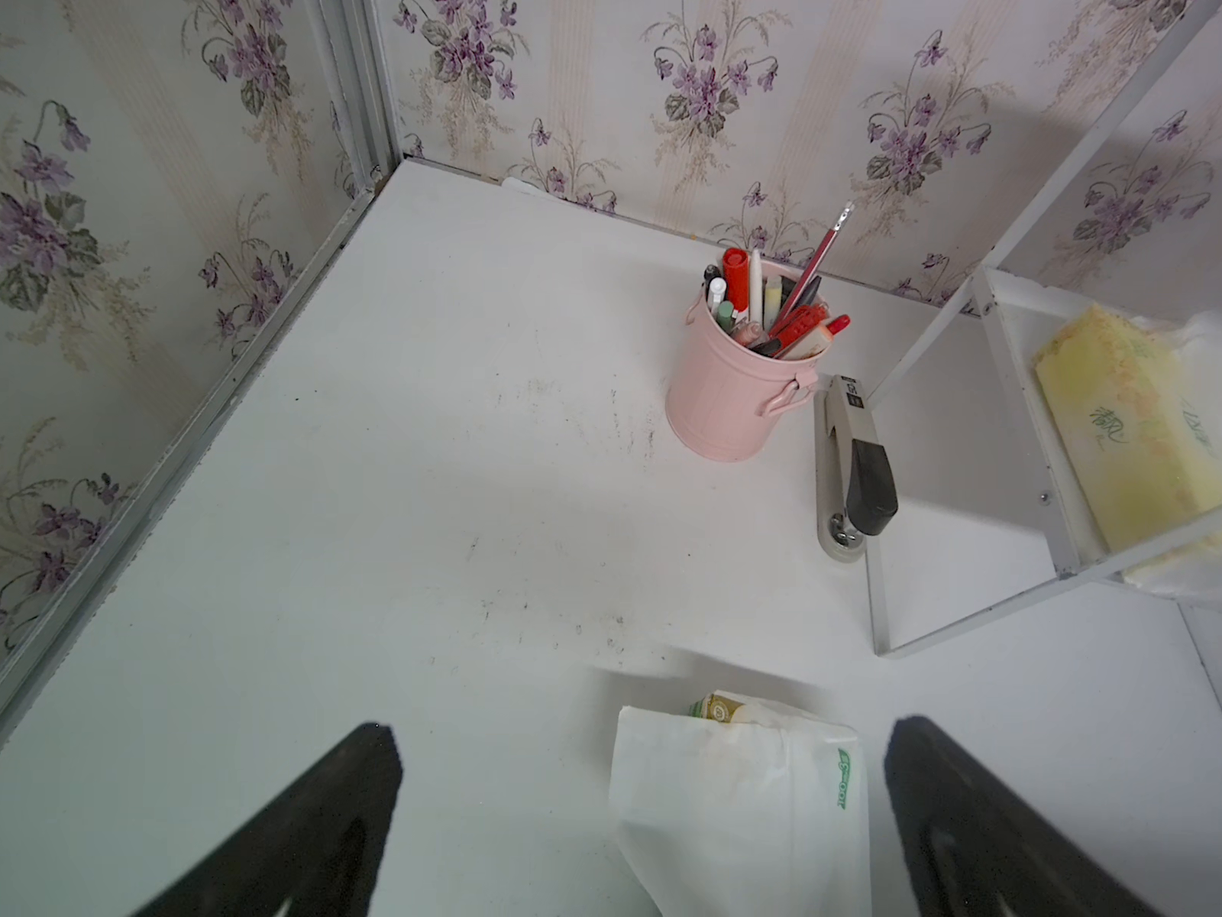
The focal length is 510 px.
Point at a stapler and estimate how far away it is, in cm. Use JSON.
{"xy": [851, 466], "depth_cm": 38.0}
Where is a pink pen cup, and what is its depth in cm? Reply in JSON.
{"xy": [735, 390], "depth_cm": 35.2}
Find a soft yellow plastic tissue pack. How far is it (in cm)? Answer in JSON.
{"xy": [1137, 441], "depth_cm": 21.9}
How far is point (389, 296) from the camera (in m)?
0.440
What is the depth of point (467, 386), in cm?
40.9
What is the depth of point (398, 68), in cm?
49.0
